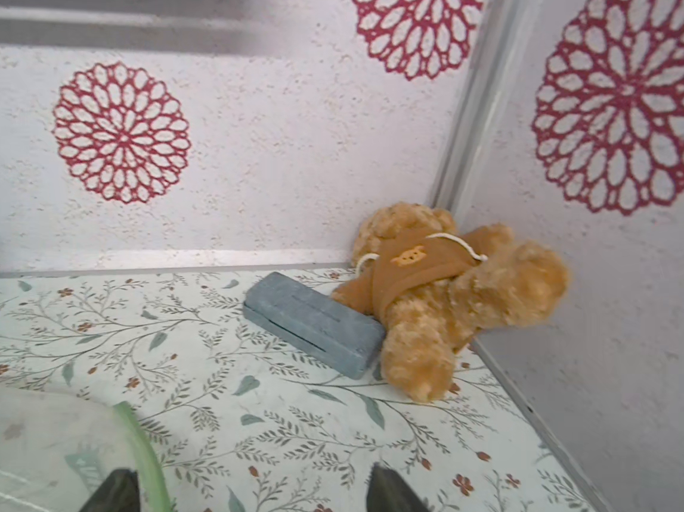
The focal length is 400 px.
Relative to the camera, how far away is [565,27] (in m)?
0.50

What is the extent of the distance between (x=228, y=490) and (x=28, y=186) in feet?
1.47

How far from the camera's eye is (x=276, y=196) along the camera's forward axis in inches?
23.50

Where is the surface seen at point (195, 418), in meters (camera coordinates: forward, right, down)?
(0.362, -0.142, 0.147)

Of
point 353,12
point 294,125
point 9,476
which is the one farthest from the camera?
point 294,125

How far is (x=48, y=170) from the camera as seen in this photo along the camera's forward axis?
0.46 metres

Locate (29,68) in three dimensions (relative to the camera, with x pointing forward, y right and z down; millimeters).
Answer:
(408, -367, -209)

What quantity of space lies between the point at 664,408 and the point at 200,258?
536 mm

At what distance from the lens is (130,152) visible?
49.4 centimetres

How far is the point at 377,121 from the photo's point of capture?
0.60 m

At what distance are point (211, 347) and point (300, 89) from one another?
1.092 ft

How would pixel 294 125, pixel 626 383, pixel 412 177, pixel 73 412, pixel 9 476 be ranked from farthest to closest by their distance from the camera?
pixel 412 177
pixel 294 125
pixel 626 383
pixel 73 412
pixel 9 476

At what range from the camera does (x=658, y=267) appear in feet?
1.36

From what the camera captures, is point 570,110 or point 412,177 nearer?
point 570,110

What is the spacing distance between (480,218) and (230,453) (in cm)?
45.3

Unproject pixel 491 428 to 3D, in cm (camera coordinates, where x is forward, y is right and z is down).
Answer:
(43.2, 14.0, 15.9)

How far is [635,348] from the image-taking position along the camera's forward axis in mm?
431

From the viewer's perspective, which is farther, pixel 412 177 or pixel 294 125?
pixel 412 177

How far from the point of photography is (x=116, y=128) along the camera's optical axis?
47.4cm

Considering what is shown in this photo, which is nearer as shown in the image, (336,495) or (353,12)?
(336,495)

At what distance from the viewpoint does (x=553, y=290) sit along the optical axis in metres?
0.37

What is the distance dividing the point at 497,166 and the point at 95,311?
0.55 meters

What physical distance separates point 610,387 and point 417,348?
0.21 metres
